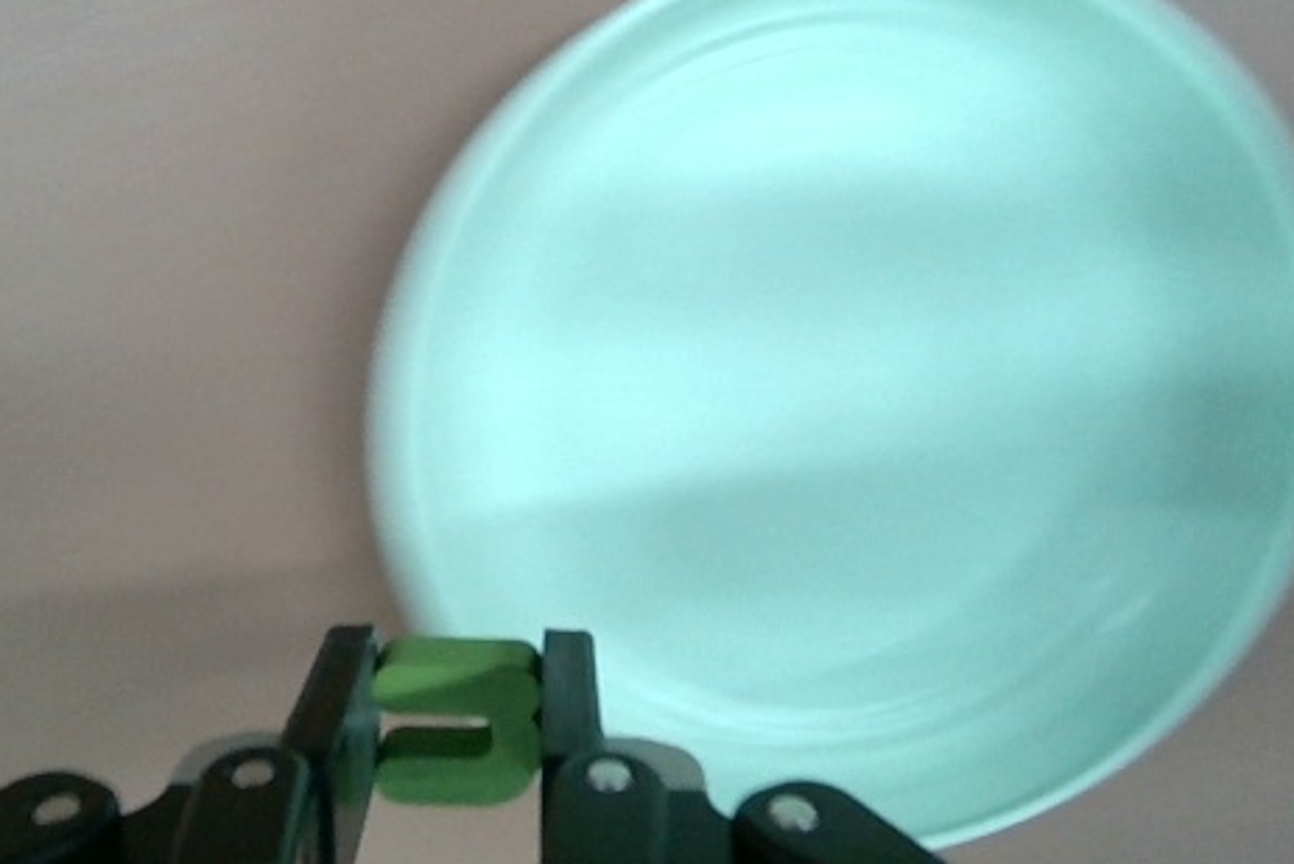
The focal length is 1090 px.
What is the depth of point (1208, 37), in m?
0.239
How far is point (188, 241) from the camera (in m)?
0.233
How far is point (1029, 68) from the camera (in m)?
0.228
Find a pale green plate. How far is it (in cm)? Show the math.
Location: (867, 334)
Edge pixels: (481, 128), (1277, 601)
Size in the image = √((1277 − 481)² + (601 − 128)²) = 926 px
True size ≈ 20.0 cm
Distance = focal length × true size / size in the image = 1090 × 20.0 / 926 = 23.5 cm
